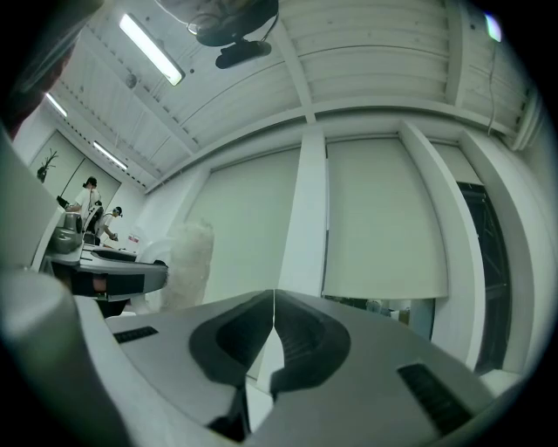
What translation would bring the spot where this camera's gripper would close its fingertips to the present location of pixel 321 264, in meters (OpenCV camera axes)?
(0.227, 0.144, 0.511)

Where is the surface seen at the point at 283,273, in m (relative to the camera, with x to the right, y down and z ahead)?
(0.037, 0.254, 0.664)

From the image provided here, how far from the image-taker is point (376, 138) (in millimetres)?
1012

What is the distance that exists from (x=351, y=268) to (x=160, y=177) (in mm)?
4419

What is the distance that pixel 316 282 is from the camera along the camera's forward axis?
0.584 meters

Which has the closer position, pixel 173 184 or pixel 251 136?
pixel 251 136

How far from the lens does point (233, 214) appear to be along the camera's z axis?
4.228 ft

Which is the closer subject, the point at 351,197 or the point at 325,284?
the point at 325,284

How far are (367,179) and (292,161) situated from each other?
760mm

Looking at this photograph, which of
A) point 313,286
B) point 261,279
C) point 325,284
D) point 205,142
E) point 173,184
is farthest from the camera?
point 173,184

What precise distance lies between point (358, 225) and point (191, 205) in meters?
2.039

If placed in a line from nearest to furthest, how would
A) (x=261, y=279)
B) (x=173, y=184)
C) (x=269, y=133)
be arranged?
1. (x=261, y=279)
2. (x=269, y=133)
3. (x=173, y=184)

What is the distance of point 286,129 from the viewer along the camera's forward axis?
4.392 feet

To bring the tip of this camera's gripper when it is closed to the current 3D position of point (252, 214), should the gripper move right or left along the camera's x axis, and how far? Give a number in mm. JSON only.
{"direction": "left", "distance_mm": 215}

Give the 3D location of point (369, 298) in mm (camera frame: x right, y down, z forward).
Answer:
(493, 389, 564)

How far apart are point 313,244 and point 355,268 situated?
11.62 inches

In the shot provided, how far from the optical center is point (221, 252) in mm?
1122

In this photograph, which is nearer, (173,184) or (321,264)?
(321,264)

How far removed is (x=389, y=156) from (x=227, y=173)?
1.934 m

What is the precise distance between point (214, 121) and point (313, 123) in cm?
137.4

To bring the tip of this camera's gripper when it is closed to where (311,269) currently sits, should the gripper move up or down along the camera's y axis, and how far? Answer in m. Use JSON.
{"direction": "down", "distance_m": 0.165}

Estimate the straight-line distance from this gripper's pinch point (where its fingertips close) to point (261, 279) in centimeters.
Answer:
83.1

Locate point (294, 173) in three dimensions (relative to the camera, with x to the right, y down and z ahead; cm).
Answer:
(16.8, -50.1, 121.3)

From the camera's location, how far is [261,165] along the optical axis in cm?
150.1

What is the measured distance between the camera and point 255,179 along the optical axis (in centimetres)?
140.4

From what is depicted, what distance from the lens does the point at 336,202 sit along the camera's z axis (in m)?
0.899

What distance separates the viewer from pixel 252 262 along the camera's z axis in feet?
3.127
